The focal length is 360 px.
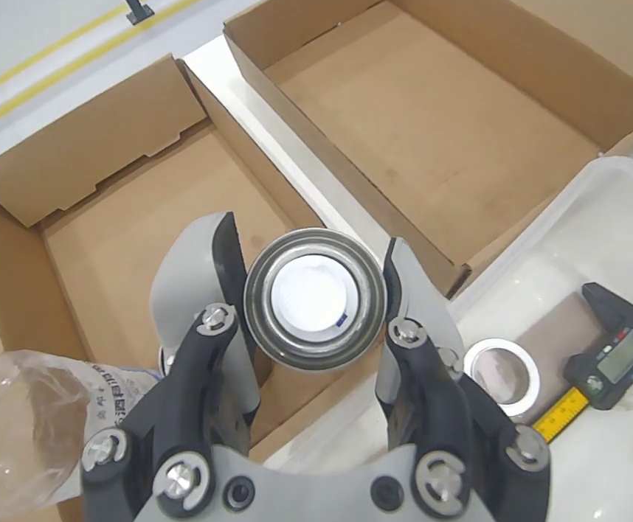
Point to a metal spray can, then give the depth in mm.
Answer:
[312, 300], 114 mm

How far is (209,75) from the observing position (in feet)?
1.275

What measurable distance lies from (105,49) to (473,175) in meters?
2.107

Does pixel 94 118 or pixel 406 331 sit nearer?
pixel 406 331

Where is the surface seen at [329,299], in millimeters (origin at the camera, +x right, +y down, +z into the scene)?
(4, 12, 114)

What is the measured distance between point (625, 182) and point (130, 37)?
219.8cm

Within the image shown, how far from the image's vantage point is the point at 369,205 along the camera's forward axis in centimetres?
27.9

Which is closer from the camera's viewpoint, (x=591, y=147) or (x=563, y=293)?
(x=563, y=293)

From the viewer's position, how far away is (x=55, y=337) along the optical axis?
0.268 m

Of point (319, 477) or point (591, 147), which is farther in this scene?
point (591, 147)

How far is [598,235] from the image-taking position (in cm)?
24.1

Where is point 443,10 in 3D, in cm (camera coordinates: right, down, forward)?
(13.4, -26.3, 35.0)

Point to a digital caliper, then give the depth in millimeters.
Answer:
(615,355), 226 millimeters

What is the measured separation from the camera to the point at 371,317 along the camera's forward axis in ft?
0.372

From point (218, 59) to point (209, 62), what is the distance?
0.47 inches

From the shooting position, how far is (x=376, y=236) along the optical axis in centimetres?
29.6

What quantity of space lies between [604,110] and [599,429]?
0.817 ft

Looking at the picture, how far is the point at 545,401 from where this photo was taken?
236mm

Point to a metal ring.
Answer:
(501,371)

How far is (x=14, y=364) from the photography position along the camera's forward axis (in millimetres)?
140
